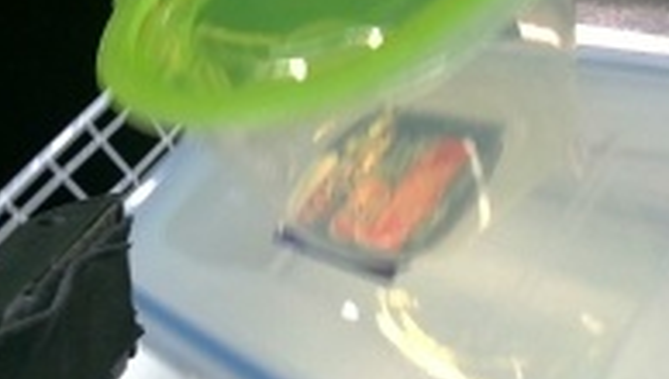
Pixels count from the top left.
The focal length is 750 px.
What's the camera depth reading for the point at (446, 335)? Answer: About 0.153 meters from the camera.
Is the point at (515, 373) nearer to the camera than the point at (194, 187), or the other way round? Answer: Pretty sure it's the point at (515, 373).
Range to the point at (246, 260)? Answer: 0.197 meters, roughly.
